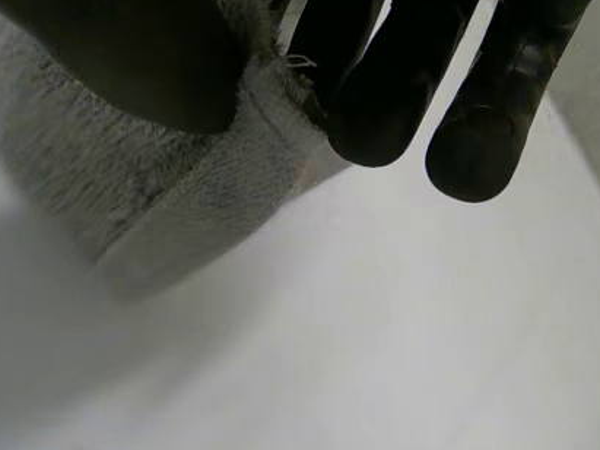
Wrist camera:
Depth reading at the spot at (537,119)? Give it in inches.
25.2 inches
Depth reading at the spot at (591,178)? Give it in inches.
26.6 inches
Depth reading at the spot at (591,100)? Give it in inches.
26.0 inches
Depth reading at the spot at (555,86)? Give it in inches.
26.6 inches
